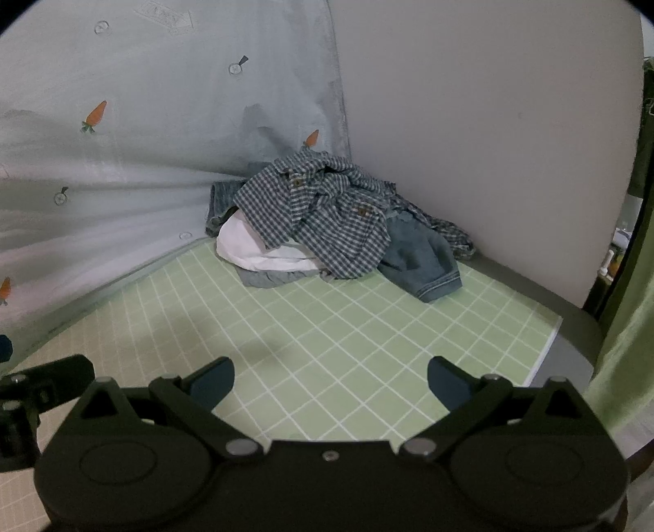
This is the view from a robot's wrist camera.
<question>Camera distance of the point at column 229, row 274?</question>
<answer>61 cm</answer>
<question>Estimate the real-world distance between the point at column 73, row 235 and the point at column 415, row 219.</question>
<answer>79 cm</answer>
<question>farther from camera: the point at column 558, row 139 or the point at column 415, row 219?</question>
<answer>The point at column 415, row 219</answer>
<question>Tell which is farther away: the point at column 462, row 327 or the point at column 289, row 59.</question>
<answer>The point at column 289, row 59</answer>
